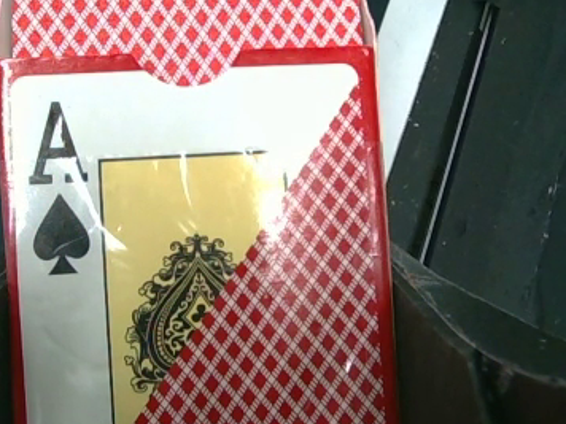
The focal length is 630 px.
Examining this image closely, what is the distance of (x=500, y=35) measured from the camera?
0.42 meters

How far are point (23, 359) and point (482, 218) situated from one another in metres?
0.33

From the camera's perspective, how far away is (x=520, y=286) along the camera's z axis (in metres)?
0.39

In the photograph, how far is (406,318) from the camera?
100 millimetres

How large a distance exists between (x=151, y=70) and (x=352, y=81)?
0.112 ft

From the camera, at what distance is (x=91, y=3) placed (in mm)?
102

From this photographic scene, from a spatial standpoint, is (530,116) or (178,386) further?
(530,116)

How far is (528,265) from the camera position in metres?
0.39

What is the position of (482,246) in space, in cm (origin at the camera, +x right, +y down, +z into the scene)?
(11.9, 2.0, 38.8)

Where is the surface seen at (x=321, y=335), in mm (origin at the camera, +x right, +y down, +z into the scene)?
(6, 20, 106)

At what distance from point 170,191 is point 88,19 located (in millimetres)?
33

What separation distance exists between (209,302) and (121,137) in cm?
3.1

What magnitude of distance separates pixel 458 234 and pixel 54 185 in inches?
12.72

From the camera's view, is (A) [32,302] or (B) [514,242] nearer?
(A) [32,302]

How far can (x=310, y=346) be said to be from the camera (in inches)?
4.14

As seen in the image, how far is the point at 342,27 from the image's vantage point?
0.11 m

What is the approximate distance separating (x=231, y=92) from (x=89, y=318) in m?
0.04

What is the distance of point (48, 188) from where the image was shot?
0.10m

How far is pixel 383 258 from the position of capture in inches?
4.26

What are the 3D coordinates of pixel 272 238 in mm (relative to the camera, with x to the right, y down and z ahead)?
(-2, 4, 104)

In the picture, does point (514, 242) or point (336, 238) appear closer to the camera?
point (336, 238)
